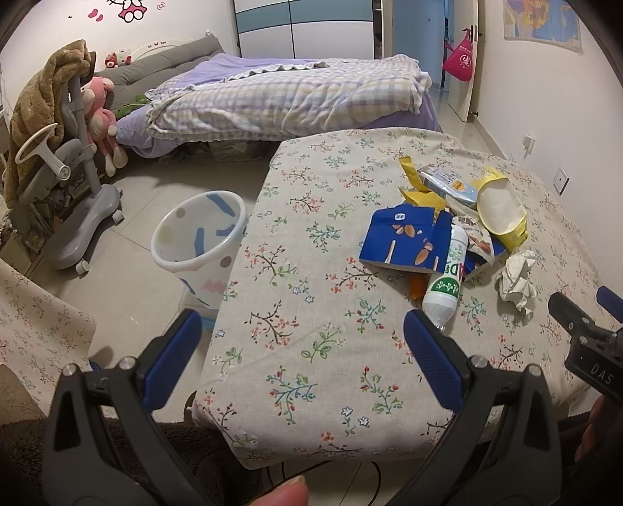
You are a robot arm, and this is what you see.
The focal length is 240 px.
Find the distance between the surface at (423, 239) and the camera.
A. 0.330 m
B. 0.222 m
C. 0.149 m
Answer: B
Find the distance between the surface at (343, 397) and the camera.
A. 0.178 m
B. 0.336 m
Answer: A
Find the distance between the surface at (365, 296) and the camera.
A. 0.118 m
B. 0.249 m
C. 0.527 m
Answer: B
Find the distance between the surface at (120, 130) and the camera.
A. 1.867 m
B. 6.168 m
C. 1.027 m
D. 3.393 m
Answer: C
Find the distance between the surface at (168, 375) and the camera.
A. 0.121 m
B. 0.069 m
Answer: B
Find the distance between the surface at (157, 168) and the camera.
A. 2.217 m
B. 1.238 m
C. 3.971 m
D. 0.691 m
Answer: B
